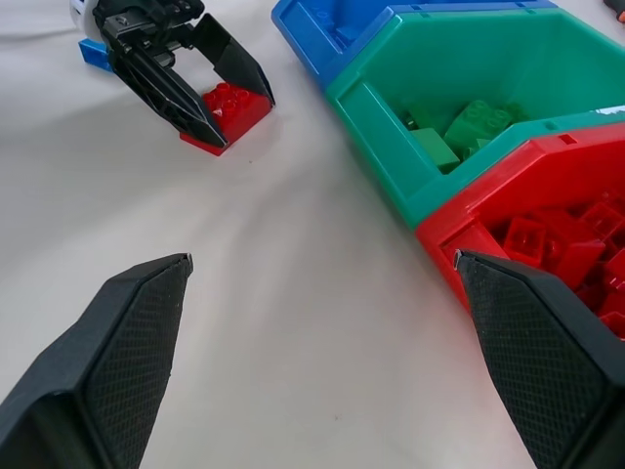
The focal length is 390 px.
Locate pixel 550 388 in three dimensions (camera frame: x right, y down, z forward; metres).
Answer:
(0.041, 0.027, 0.065)

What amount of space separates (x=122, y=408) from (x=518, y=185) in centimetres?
16.5

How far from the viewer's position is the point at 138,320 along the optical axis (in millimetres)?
69

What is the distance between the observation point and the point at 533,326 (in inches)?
2.75

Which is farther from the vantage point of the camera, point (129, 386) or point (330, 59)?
point (330, 59)

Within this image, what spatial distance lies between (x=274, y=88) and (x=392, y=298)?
188 mm

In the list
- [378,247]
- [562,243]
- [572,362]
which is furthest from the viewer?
[378,247]

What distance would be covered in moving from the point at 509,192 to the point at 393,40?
0.116 meters

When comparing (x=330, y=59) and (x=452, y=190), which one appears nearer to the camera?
(x=452, y=190)

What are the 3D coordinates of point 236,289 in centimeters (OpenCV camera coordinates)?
(-3.5, 2.8, 19.0)

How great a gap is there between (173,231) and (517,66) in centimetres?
26.4

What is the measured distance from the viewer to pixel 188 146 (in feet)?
0.798

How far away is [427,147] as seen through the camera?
218 mm

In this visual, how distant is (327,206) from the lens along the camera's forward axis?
229mm

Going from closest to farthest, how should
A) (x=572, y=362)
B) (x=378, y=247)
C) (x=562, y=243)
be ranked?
(x=572, y=362)
(x=562, y=243)
(x=378, y=247)

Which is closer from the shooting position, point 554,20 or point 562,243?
point 562,243

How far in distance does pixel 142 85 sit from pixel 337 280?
0.160 metres

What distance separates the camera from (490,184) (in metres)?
0.165

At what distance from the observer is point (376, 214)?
23.0 centimetres

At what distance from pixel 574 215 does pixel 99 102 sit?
0.297 m

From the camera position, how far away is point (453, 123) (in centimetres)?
25.8

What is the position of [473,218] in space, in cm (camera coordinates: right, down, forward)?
(7.2, -0.6, 16.7)

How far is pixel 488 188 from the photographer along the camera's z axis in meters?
0.165
